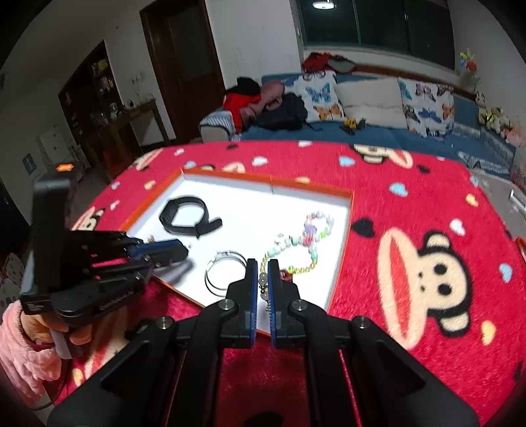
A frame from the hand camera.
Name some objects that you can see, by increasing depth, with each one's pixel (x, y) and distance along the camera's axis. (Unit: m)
- silver bangle bracelet: [222, 256]; 0.233 m
- black fitness band: [203, 227]; 0.252 m
- white shallow box: [253, 210]; 0.281 m
- yellow toy: [350, 123]; 1.212 m
- white pillow: [378, 101]; 1.236 m
- black backpack: [292, 114]; 1.254 m
- red cloth: [233, 102]; 1.271 m
- white pillow: [316, 90]; 1.353 m
- red cloth: [316, 61]; 1.359 m

